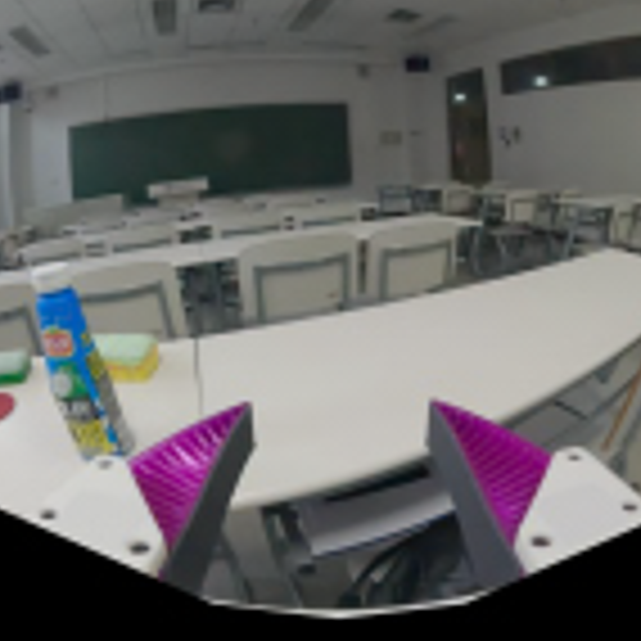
### Which is farther from the spot the photo was taken from, the long white table at x=399, y=381 or the dark chalkboard at x=209, y=151?
The dark chalkboard.

### From the viewpoint of this shot, is the spot at x=169, y=6 under 1 meter away? (Y/N)
N.

### Distance of the spot at x=169, y=6 relative to the dark chalkboard at x=209, y=151?
Roughly 2.84 meters.

### What's the depth to the spot at x=485, y=336?
Roughly 0.62 meters.

